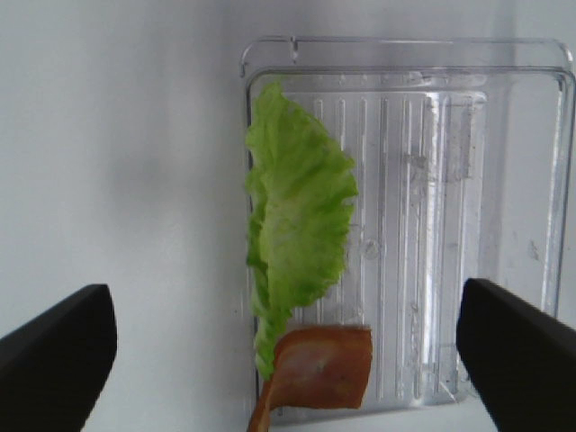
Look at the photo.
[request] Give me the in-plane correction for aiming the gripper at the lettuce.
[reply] Right 8 mm / up 4 mm.
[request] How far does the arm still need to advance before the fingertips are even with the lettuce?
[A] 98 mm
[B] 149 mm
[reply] [A]
